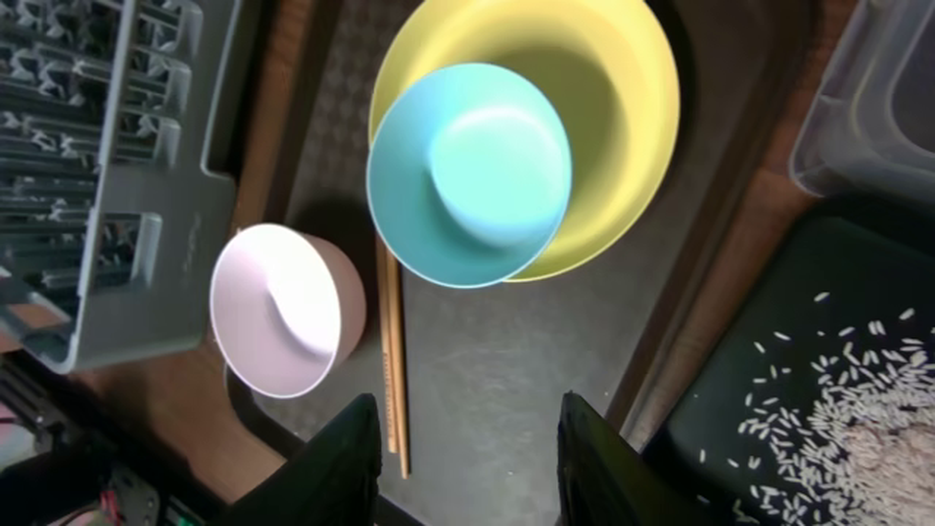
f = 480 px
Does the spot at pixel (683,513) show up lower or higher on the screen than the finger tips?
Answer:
Lower
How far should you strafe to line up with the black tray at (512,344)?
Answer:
Right 3.0 cm
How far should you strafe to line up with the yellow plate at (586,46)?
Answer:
Right 6.8 cm
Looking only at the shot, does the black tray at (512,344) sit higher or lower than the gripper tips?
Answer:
Higher
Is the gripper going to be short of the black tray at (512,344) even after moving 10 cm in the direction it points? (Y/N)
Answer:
Y
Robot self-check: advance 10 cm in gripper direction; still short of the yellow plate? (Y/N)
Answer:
Y
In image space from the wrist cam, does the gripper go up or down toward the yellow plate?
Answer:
Up
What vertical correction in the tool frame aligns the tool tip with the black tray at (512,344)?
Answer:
Down 10.4 cm
